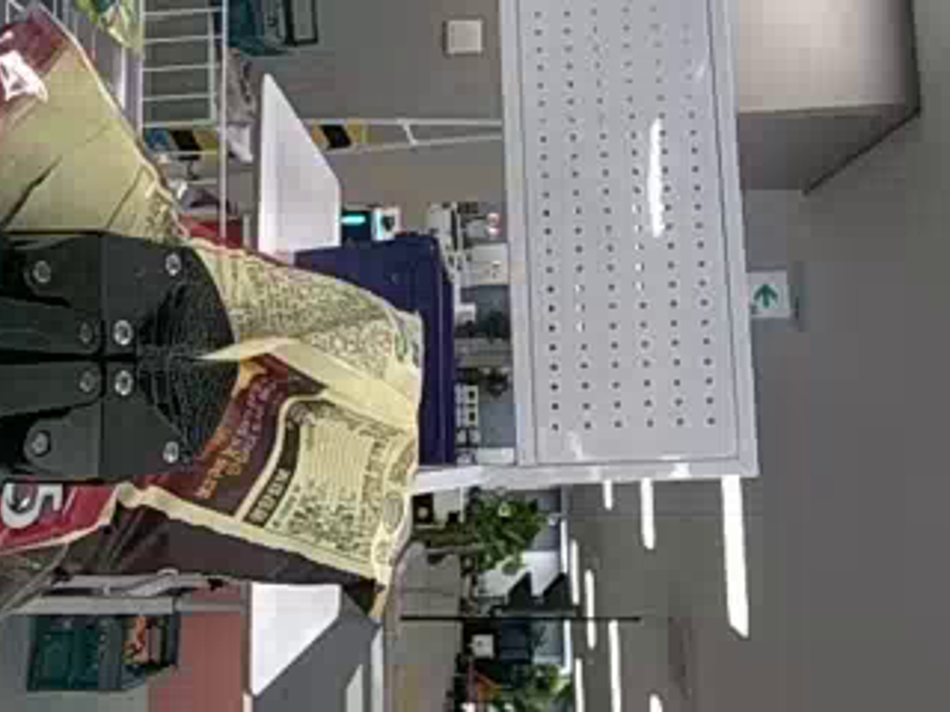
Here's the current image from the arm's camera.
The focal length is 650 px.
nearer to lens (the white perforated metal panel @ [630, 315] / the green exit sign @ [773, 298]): The white perforated metal panel
